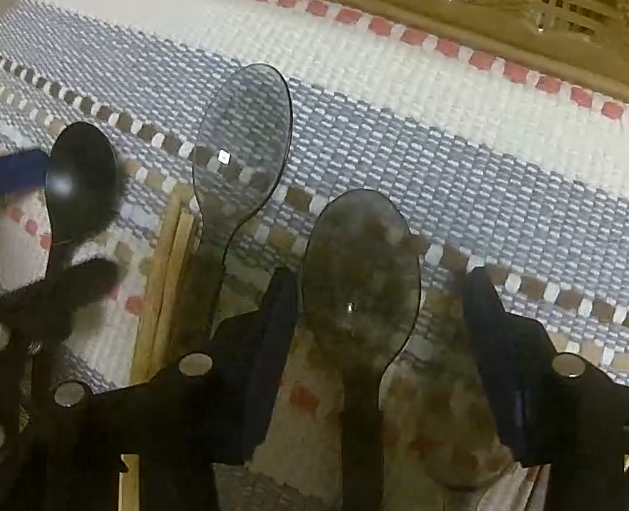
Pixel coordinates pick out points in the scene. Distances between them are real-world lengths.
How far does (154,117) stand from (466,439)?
0.507 ft

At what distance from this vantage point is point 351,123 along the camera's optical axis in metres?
0.14

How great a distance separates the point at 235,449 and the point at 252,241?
0.08 m

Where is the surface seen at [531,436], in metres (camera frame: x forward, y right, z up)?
(0.068, 0.037, -0.034)

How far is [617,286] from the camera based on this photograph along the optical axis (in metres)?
0.12

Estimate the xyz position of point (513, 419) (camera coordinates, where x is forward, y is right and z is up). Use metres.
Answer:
(0.073, 0.035, -0.032)

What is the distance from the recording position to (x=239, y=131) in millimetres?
146

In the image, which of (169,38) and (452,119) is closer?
(452,119)

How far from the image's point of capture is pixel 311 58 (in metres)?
0.15

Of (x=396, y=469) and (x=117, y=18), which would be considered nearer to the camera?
(x=396, y=469)

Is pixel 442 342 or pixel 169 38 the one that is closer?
pixel 442 342

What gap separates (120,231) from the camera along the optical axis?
15.0cm

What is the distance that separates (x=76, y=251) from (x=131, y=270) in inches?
1.12

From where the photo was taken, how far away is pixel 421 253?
130 mm

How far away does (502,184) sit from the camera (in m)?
0.13

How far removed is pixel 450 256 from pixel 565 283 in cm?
3.8

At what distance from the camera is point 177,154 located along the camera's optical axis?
0.489 feet

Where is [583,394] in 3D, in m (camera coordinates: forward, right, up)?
(0.067, 0.047, -0.028)

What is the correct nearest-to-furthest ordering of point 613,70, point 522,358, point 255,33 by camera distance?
1. point 522,358
2. point 613,70
3. point 255,33

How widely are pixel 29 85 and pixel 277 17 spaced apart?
130 millimetres

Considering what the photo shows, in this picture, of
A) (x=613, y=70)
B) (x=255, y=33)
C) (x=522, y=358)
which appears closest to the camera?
(x=522, y=358)

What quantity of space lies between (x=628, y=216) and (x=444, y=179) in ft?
0.21

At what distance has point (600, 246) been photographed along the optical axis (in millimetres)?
120
